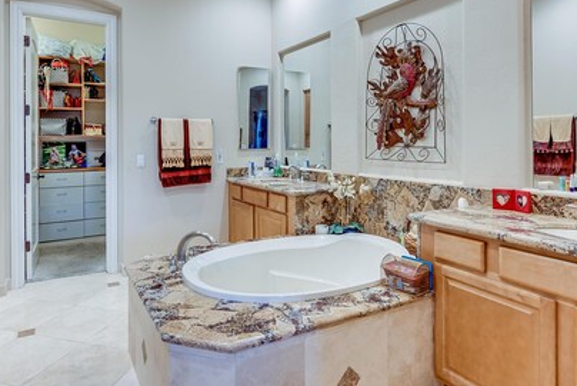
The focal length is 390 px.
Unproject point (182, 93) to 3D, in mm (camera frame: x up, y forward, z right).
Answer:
(1010, 3745, -1083)

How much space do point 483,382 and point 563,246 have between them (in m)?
0.73

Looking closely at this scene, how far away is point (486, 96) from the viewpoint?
2.25 metres

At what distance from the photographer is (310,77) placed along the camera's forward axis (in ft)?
12.3

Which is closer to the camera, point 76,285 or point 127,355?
point 127,355

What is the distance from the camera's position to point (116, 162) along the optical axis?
11.6 ft

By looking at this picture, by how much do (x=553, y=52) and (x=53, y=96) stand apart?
494cm

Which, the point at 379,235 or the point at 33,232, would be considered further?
the point at 33,232

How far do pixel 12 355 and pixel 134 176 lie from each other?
1.72 meters

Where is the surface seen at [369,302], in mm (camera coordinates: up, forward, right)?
(-477, 1852, 350)

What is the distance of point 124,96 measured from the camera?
3.42 metres

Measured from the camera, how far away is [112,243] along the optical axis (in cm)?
366

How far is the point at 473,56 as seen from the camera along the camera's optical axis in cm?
227

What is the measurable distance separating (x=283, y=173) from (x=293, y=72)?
42.0 inches

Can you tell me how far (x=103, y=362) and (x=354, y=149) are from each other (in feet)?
7.47

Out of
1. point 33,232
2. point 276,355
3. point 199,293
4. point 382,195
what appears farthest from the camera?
point 33,232

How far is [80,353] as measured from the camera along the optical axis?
7.65 feet

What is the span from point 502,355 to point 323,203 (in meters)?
1.68

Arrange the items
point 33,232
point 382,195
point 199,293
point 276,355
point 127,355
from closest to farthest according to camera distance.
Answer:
point 276,355, point 199,293, point 127,355, point 382,195, point 33,232

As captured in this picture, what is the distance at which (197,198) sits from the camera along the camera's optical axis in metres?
3.94

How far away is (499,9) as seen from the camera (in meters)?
2.12

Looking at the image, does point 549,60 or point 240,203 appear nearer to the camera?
point 549,60

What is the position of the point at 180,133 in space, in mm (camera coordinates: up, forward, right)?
(589, 3669, -1064)
